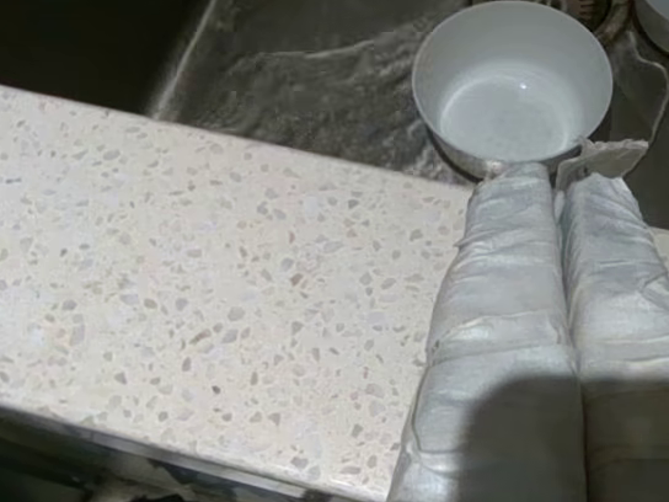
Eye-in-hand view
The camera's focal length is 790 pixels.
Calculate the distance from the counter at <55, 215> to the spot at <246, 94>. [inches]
Around 12.7 in.
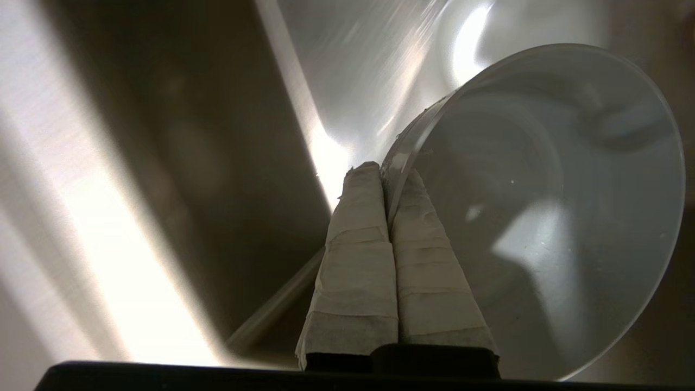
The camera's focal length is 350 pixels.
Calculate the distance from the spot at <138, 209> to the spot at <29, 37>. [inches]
Around 5.4 in.
